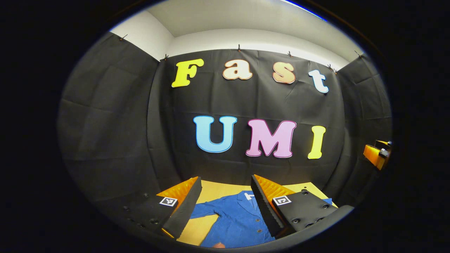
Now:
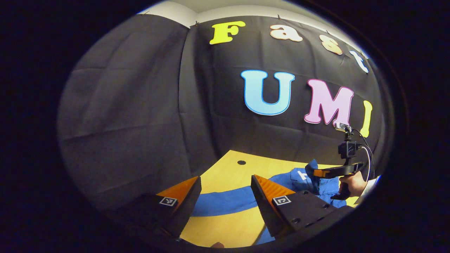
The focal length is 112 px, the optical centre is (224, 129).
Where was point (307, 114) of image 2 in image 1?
[248, 149]
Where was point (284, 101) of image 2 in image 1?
[227, 141]
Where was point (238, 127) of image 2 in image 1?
[194, 160]
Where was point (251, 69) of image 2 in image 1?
[201, 115]
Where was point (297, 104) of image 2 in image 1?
[240, 142]
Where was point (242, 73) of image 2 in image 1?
[194, 119]
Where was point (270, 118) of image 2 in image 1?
[218, 154]
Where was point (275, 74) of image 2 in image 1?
[220, 118]
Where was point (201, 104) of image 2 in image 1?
[165, 141]
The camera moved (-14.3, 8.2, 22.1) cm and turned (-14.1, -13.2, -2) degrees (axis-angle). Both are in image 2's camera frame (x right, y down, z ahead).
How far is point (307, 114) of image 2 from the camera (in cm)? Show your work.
Match in image 1: (248, 149)
Lens distortion: too large to triangulate
Estimated depth: about 54.7 cm
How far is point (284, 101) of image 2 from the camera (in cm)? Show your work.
Match in image 1: (227, 141)
Lens distortion: too large to triangulate
Estimated depth: about 58.5 cm
